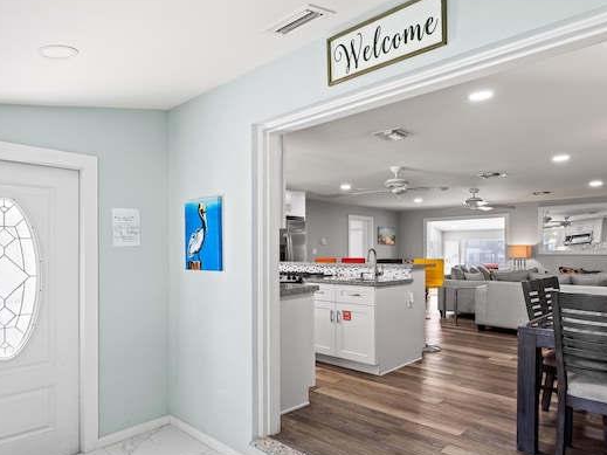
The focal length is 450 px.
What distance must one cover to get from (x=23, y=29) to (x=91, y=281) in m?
1.67

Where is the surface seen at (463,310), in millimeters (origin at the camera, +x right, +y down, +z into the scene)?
(2678, 1392, 7533)

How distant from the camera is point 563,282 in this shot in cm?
702

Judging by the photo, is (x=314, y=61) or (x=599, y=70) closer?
(x=314, y=61)

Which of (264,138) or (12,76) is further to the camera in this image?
(264,138)

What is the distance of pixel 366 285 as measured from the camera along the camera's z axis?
4.37 m

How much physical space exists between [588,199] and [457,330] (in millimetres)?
5383

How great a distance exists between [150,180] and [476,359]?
3.92 m

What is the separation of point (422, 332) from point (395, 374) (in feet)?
2.82

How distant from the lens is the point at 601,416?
327 centimetres

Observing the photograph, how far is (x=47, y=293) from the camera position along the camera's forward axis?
9.33 ft

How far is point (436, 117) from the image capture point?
12.6 ft

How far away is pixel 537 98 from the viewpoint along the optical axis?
3.42m

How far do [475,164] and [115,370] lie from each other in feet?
16.0

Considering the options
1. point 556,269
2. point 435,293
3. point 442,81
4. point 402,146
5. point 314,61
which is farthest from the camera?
point 435,293

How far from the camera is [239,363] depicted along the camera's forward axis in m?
2.82

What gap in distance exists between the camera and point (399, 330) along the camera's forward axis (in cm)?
467

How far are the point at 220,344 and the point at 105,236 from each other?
3.57ft

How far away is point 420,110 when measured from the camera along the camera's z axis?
3.64 metres

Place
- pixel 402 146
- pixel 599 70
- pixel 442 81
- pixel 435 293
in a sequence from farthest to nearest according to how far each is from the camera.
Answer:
pixel 435 293, pixel 402 146, pixel 599 70, pixel 442 81

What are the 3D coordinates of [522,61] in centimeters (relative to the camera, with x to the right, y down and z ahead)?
(84, -64, 175)

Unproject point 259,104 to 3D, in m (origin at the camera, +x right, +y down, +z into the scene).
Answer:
(-0.27, -0.74, 2.71)

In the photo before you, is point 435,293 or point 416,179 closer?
point 416,179
